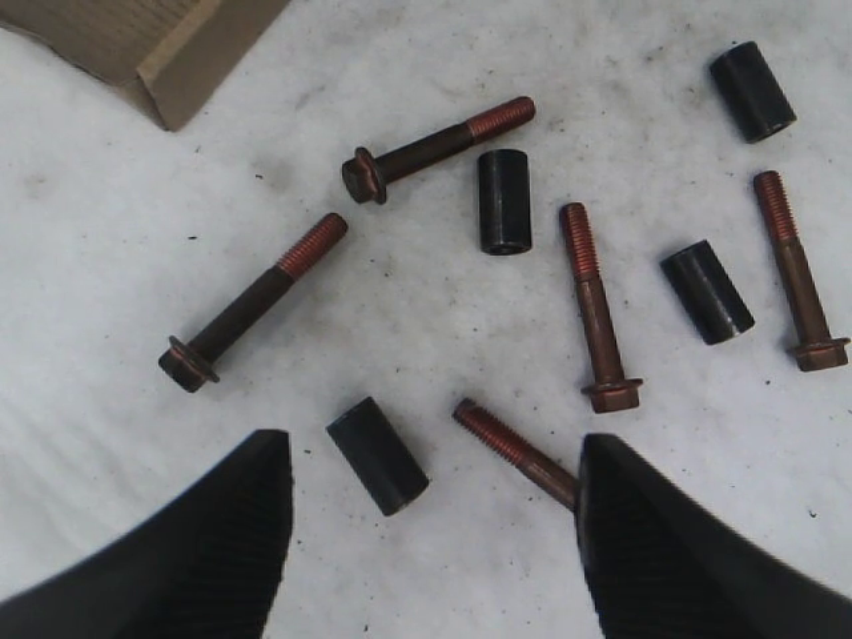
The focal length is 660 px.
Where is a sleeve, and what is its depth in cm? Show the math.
Pixel: (380, 455)
Edge pixels: (347, 410), (410, 503)
Apparent size = √((410 - 347)² + (503 - 410)²) = 112 px
Physical size ≈ 3.4 cm
Depth = focal length × physical size / apparent size = 660 × 3.4 / 112 = 20.0 cm
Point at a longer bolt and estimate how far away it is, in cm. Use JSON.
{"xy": [253, 304], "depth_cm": 21.0}
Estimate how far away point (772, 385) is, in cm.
23.5
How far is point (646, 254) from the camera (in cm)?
23.8
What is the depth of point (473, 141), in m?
0.23
